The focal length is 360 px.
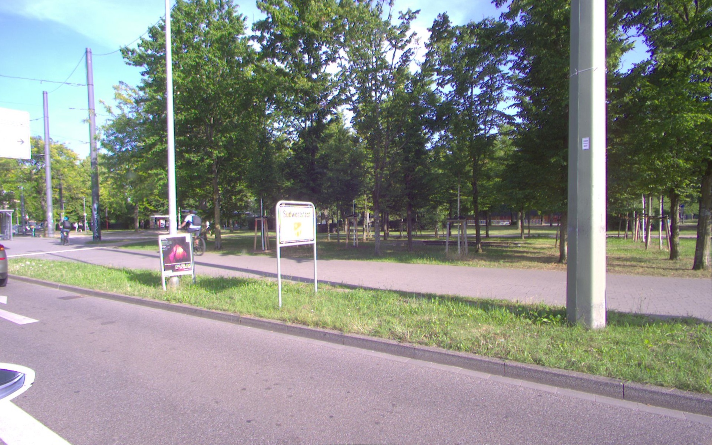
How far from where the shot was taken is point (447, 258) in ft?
37.9

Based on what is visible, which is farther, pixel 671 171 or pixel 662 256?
pixel 662 256

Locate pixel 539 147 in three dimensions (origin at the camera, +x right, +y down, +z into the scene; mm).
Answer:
(4862, -2079, 9676)

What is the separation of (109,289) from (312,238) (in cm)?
531

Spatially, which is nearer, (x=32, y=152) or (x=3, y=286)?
(x=3, y=286)

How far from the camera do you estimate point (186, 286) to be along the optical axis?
26.8 feet

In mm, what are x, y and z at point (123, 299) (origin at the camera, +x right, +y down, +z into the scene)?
(-4972, 1435, 7778)

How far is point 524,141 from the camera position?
31.5 ft

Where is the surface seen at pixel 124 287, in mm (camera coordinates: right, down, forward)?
(-5294, 1289, 8314)

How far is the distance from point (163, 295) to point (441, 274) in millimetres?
6182

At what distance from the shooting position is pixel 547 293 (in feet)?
21.6

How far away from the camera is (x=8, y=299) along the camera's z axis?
7963 millimetres

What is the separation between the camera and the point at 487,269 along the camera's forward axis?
940cm

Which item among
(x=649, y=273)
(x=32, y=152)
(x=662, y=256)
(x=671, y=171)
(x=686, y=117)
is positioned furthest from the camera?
(x=32, y=152)

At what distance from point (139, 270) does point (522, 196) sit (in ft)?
36.0

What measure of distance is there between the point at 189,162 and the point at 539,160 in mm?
16015

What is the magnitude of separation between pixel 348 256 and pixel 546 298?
26.3 ft

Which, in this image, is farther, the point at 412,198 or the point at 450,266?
the point at 412,198

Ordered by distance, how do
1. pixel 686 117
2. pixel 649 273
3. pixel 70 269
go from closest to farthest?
1. pixel 686 117
2. pixel 649 273
3. pixel 70 269

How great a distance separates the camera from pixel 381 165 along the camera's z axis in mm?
13533

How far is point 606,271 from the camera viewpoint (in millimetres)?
4559

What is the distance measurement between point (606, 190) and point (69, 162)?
52208 millimetres

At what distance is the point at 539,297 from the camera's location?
5.79 metres
